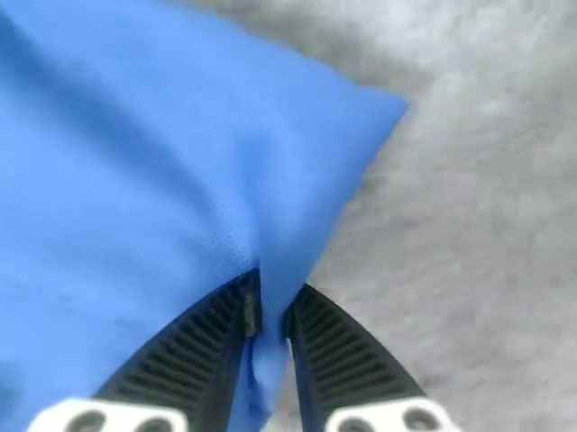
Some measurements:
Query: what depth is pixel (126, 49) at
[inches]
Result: about 3.9 in
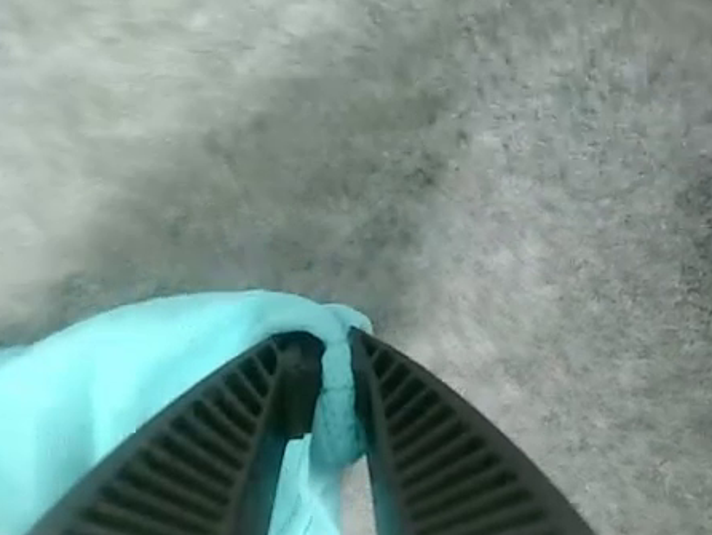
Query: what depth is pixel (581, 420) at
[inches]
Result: about 9.5 in
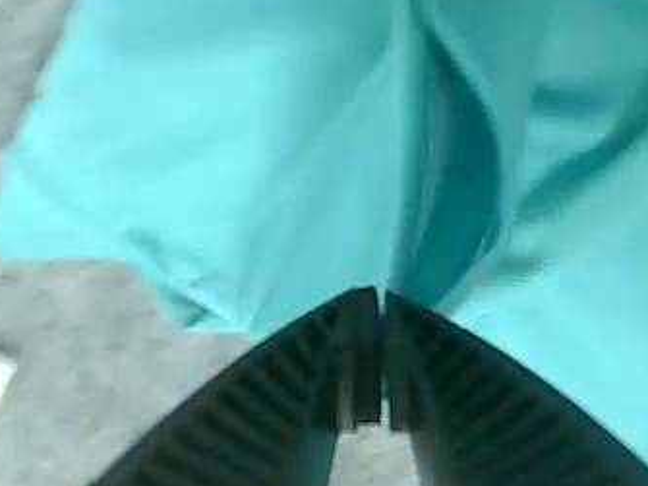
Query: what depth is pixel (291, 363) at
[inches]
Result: about 4.6 in
